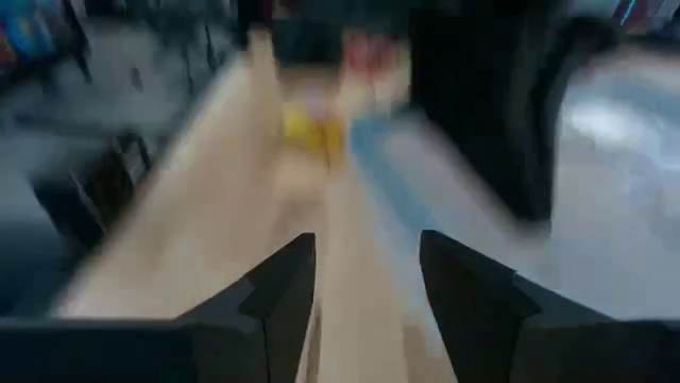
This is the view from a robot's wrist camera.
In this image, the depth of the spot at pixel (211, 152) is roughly 302 mm.
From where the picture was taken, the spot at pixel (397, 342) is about 179 mm away.
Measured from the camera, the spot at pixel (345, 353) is 174 mm away.
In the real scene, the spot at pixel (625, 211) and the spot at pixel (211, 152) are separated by 338 mm, point to point.
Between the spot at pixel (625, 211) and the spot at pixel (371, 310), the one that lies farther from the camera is the spot at pixel (625, 211).
